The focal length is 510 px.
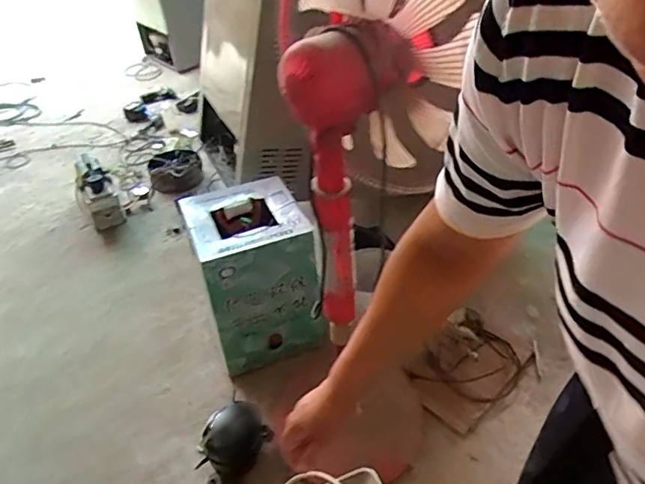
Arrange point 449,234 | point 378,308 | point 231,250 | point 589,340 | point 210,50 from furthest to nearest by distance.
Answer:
point 210,50 > point 231,250 > point 378,308 > point 449,234 > point 589,340

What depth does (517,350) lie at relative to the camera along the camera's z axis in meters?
1.536

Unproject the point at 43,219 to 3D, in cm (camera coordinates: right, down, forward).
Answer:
(-117.1, -9.3, 215.4)

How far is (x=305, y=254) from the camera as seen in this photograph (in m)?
1.392

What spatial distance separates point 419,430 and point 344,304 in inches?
20.78

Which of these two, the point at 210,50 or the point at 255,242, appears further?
the point at 210,50

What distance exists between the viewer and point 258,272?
133.4 cm

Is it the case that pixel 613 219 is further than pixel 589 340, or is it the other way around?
pixel 589 340

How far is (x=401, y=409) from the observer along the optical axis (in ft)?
4.517

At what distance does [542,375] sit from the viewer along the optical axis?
4.825 feet

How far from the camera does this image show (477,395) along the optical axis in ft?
4.665

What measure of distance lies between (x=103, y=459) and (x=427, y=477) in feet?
2.772

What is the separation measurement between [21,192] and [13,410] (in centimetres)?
113.7

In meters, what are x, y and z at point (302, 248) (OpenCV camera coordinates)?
(-0.054, 0.017, 1.364)

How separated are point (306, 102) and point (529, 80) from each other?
19.43 inches

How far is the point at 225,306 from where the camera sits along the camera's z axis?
1345 millimetres

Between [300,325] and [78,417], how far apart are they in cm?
67.1

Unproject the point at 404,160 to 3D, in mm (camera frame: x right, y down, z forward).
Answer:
(131, -130, 819)

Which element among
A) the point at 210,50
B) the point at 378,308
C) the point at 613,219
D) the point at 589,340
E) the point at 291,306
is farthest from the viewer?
the point at 210,50

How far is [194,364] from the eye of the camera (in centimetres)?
157.2

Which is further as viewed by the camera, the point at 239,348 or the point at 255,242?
the point at 239,348

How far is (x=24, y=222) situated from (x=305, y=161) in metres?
1.217

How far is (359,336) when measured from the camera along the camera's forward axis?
55.1cm
